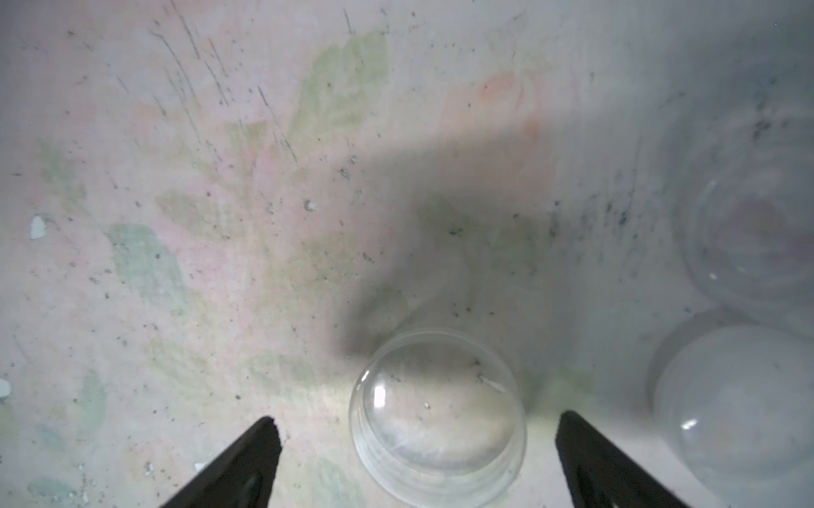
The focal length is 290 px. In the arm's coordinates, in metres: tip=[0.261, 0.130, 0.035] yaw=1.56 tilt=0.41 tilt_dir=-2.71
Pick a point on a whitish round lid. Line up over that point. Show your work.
Whitish round lid: pixel (732, 409)
Where the gripper would land: (422, 389)
Offset right in the picture: about 0.110 m
Offset up in the picture: about 0.003 m
Picture right, in the arm's axes = (cos(yaw), sin(yaw)) = (cos(1.56), sin(1.56)) = (0.011, 1.000)
Picture up, in the arm's axes = (-sin(yaw), cos(yaw)) = (-1.000, 0.011)
Move = offset right * picture right + offset up * picture up = 0.110 * (0.011, 1.000) + 0.003 * (-1.000, 0.011) = (-0.002, 0.110) m
New position = tip + move = (0.261, 0.130) + (-0.002, 0.110) = (0.259, 0.240) m
Length of the move = sqrt((-0.002)^2 + 0.110^2) = 0.110 m
Lined up to begin with (within 0.02 m)? 0.110 >= 0.02, so no
